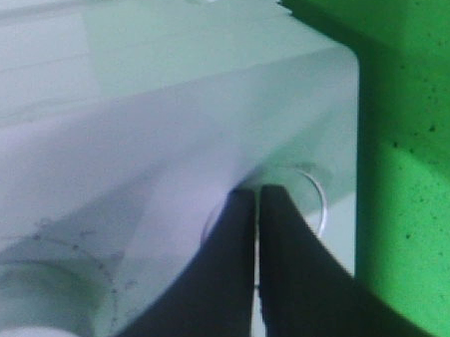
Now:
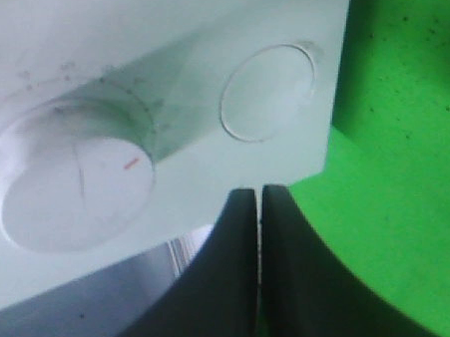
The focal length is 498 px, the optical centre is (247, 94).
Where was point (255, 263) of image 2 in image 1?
on the gripper
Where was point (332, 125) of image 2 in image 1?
[361, 250]
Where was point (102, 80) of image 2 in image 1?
[36, 237]
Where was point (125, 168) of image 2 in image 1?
out of view
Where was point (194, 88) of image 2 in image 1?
[162, 234]
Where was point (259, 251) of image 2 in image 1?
on the gripper
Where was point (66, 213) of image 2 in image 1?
out of view
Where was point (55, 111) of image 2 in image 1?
out of view
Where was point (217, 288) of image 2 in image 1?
on the gripper
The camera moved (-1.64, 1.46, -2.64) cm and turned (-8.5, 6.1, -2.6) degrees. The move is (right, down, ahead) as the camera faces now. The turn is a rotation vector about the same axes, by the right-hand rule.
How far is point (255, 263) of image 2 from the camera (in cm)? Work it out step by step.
Match in image 1: it moves with the camera, so can't triangulate
Depth by eye: about 9.1 cm
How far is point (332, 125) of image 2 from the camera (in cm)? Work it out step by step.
Match in image 1: (361, 250)
Lens distortion: small
Without the rotation = (361, 250) rotated by (8.5, -6.1, 2.6) degrees = (298, 173)
Disparity in y = 173 - 125 = 48 px
Pixels from centre = 173 - 94 = 79 px
Depth = (focal length * move down - pixels from centre * move ahead) / disparity = (498 * 1.46 - 79 * (-2.64)) / 48 = (727.08 - (-208.56)) / 48 = 935.64 / 48 = 19.5 cm
